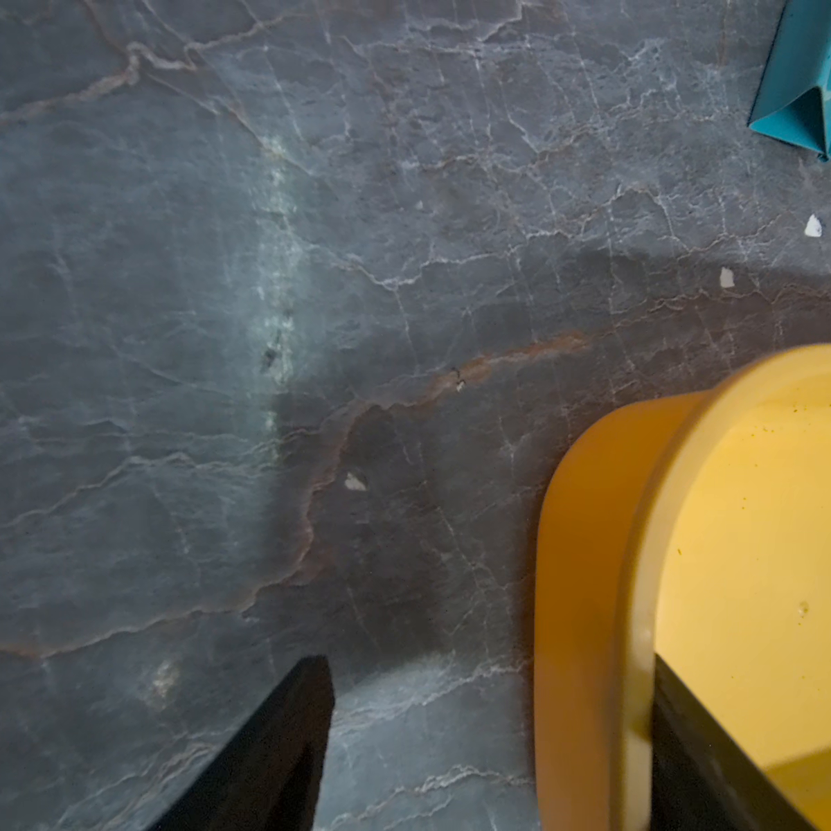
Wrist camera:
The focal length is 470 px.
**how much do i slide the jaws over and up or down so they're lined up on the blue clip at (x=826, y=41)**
Roughly 11.6 cm right and 12.1 cm up.

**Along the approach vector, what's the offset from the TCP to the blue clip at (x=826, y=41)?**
The blue clip at (x=826, y=41): 12.8 cm.

